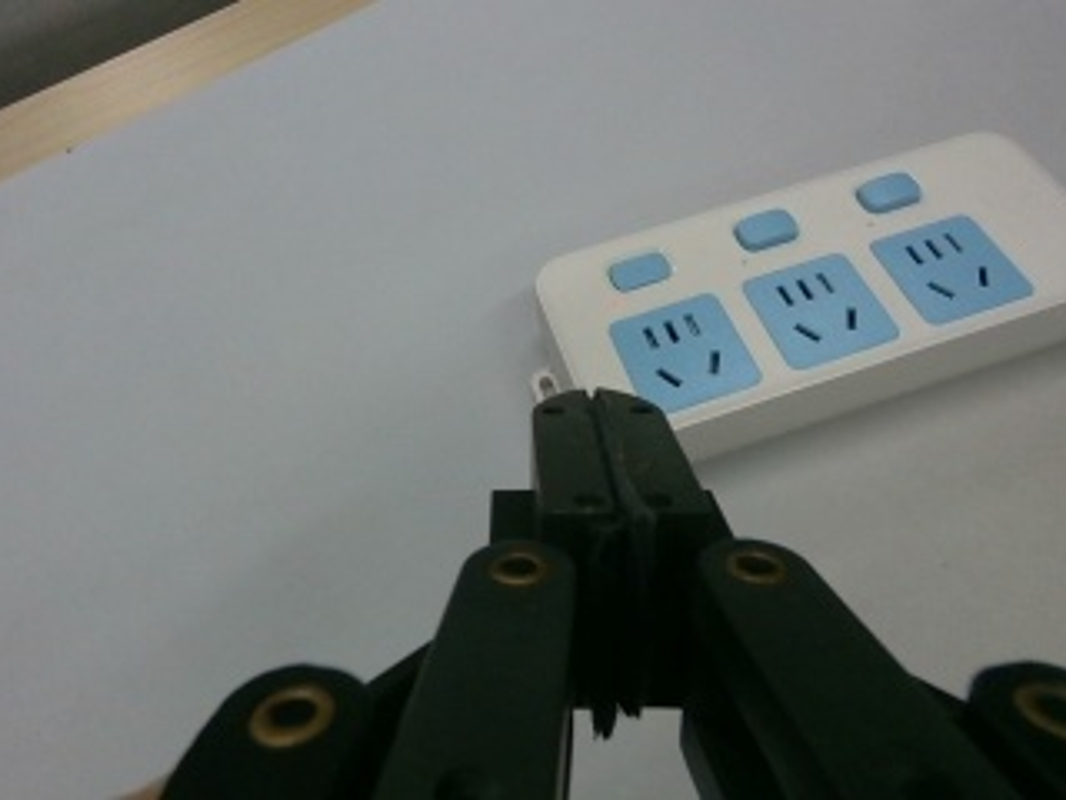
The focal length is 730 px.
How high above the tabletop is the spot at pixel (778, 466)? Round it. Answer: It's 0 in up.
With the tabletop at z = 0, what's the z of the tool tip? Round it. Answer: The tips are 4 in up.
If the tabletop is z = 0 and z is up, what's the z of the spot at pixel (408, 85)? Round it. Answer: Its height is 0 in.
